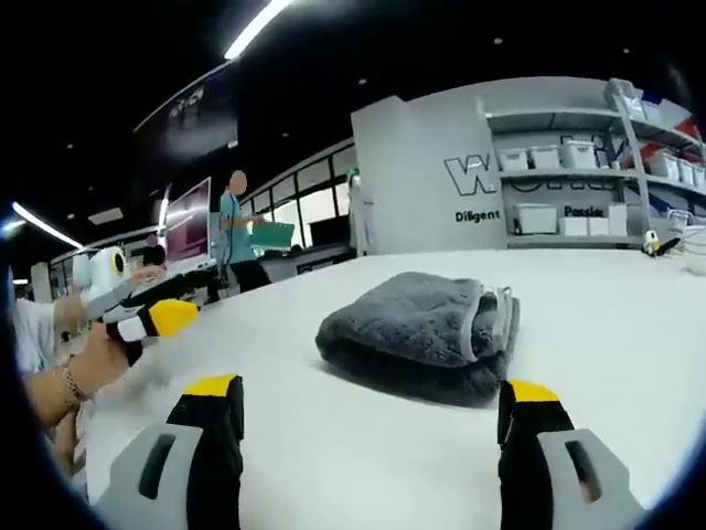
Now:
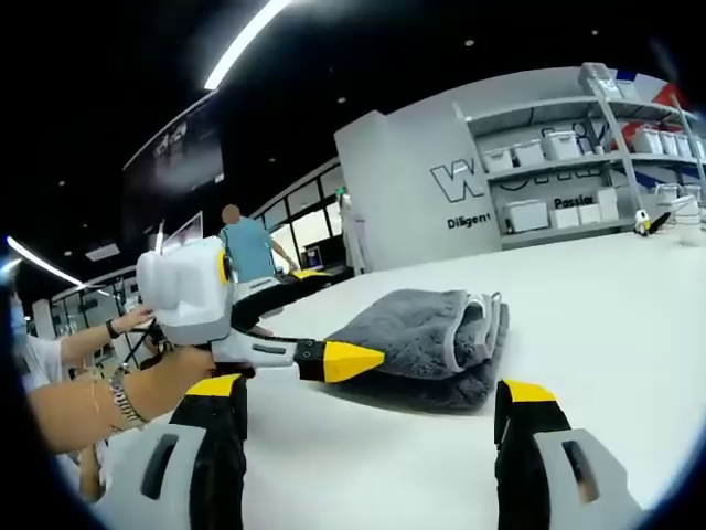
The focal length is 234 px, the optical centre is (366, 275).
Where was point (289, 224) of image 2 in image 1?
[296, 200]
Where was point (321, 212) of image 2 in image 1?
[329, 191]
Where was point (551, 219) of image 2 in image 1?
[559, 225]
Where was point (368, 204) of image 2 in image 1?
[379, 188]
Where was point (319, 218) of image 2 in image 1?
[327, 196]
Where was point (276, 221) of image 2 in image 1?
[283, 196]
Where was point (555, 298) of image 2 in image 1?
[563, 301]
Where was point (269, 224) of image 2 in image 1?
[276, 198]
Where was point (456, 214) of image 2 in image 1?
[465, 208]
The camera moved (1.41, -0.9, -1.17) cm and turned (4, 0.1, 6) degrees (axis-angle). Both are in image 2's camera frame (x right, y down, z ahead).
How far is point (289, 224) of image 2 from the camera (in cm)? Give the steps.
Same point in image 1: (296, 200)
Lens distortion: small
With the camera's turn undone = (296, 200) rotated by (-4, -0.1, -6) degrees = (290, 225)
Disparity in x = 290 − 289 = 1 px, too small to triangulate
Depth ≈ 474.1 cm
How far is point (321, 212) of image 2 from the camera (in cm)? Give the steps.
Same point in image 1: (329, 191)
Lens distortion: small
With the camera's turn undone = (329, 191) rotated by (-4, -0.1, -6) degrees = (322, 213)
Disparity in x = 322 − 321 = 1 px, too small to triangulate
Depth ≈ 421.3 cm
